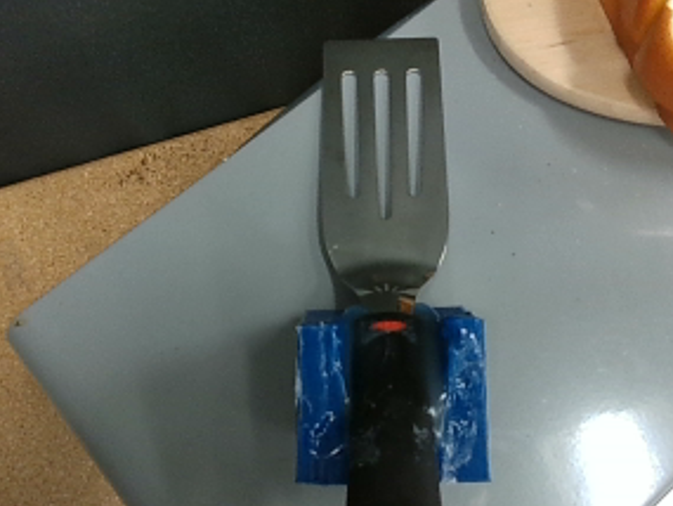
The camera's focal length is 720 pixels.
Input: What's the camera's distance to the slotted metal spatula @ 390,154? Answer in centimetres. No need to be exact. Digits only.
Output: 25
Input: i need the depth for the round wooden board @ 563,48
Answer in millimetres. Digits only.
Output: 241
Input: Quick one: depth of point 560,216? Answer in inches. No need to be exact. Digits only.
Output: 9
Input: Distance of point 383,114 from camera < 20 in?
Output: Yep
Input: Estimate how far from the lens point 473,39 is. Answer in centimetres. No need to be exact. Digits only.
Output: 26
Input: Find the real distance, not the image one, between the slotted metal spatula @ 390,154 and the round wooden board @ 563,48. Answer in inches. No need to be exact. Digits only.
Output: 3
